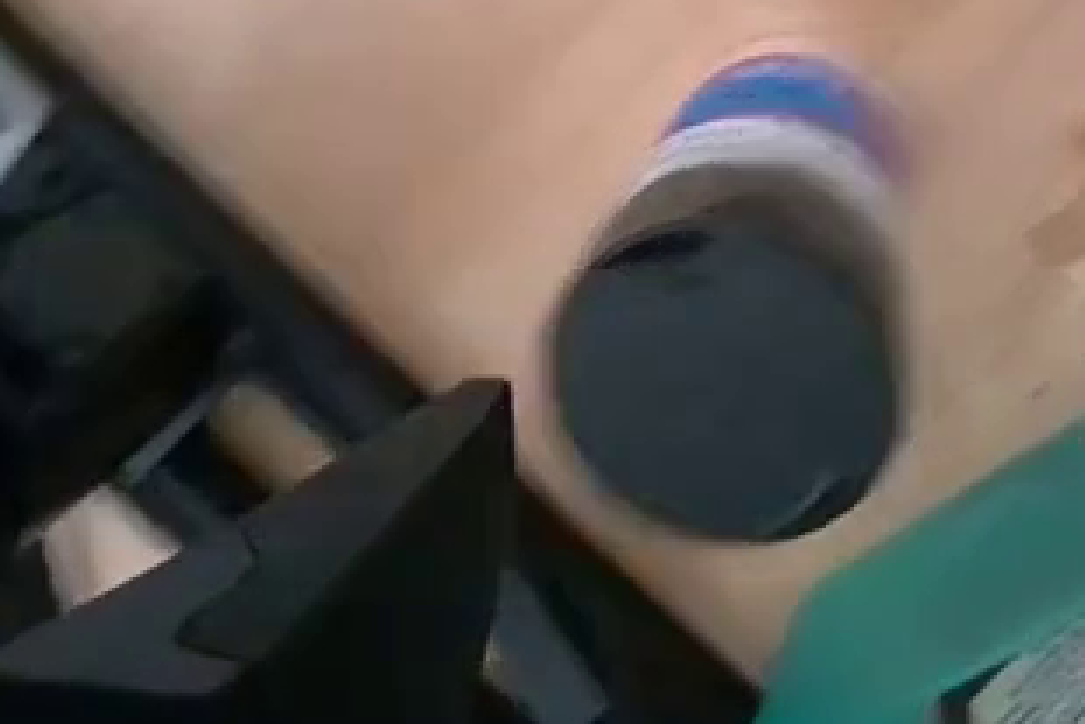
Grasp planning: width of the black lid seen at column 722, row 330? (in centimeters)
The black lid seen at column 722, row 330: about 4.4 cm.

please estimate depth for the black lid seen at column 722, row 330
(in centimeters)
Somewhere near 14.0 cm.

